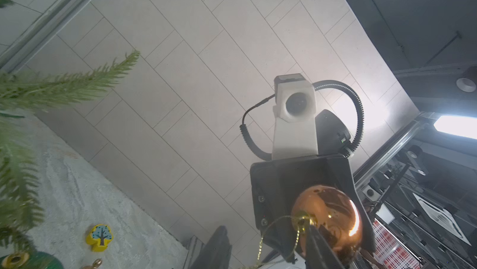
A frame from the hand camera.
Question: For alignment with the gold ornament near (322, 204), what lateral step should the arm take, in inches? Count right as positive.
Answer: 1.4

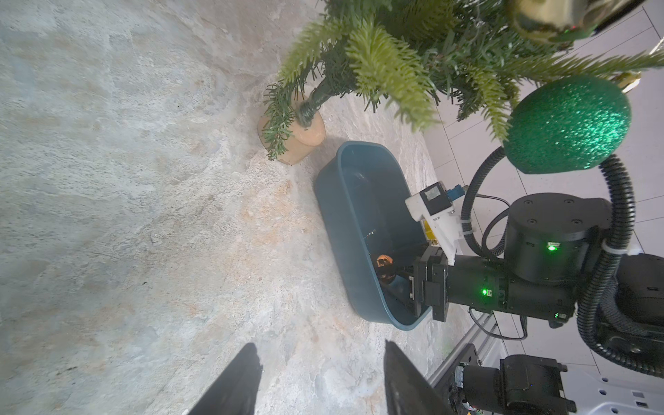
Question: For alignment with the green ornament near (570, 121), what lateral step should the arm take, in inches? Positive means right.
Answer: 6.2

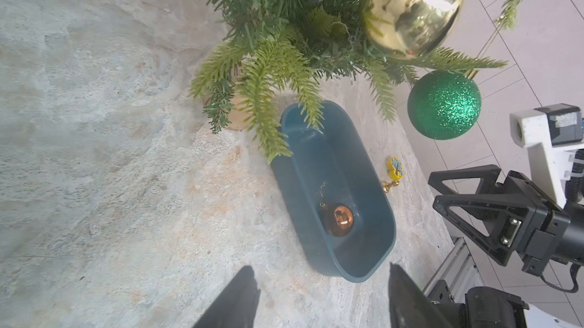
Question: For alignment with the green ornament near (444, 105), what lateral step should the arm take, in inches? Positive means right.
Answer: 3.8

